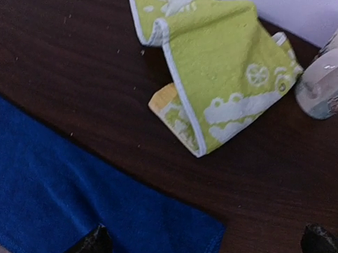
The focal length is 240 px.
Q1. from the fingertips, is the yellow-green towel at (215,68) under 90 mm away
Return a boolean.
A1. false

